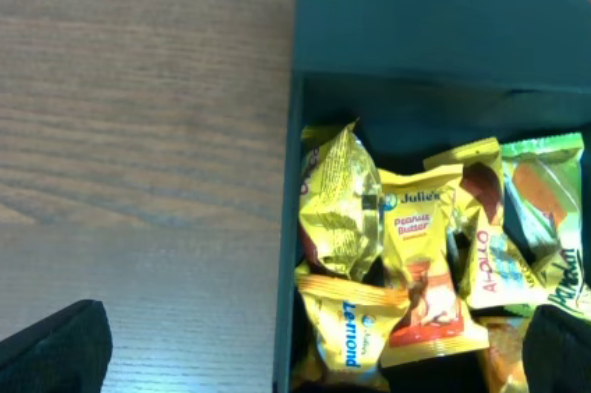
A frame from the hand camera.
Counting only the direction the gripper points, the yellow crinkly snack packet near 356,311 is ahead of the jaw tips by 12.2 centimetres.
Counting only the direction the gripper points, the container near 457,48 is ahead of the jaw tips by 19.1 centimetres.
Counting only the direction the gripper points, the crinkled yellow foil packet near 340,194 is ahead of the jaw tips by 17.4 centimetres.
To center on the yellow crinkly snack packet near 356,311, the arm must translate right.
The TCP must translate sideways to align with the container near 457,48, by 8.2 centimetres right.
